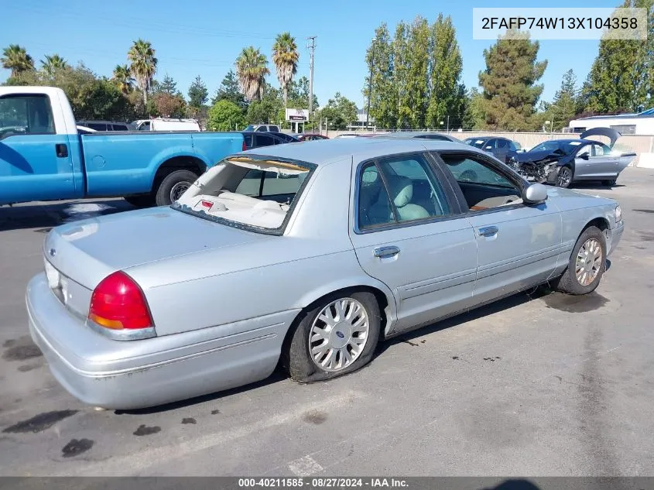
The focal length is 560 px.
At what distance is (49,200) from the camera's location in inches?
316

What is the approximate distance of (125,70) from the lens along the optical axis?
48.7 m

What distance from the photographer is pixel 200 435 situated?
122 inches

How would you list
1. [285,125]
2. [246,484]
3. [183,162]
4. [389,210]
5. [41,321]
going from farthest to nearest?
[285,125], [183,162], [389,210], [41,321], [246,484]

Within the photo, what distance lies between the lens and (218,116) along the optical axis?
40.3 m

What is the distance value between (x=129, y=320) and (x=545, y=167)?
53.1 ft

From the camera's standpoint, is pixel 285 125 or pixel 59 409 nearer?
pixel 59 409

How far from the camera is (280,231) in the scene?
346cm

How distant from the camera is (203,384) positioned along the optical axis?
10.2 ft

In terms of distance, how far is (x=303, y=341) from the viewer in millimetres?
3459

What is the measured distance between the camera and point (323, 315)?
11.6 ft

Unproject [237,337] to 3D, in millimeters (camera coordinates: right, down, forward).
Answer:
(-497, 514, 3133)

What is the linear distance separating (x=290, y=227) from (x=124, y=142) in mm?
5775

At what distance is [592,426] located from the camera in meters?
3.27

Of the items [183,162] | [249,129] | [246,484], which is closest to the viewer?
[246,484]

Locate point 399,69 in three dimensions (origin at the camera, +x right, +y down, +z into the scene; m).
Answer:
(6.07, -14.65, 46.81)

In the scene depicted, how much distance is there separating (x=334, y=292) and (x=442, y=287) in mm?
982

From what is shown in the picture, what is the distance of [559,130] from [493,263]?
186ft

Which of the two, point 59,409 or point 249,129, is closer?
point 59,409

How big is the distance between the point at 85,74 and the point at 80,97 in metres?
1.76

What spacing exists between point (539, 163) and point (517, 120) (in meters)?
38.9

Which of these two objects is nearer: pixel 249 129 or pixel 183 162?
pixel 183 162

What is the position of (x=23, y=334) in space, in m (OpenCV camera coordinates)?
(-2.41, 0.71, 4.46)
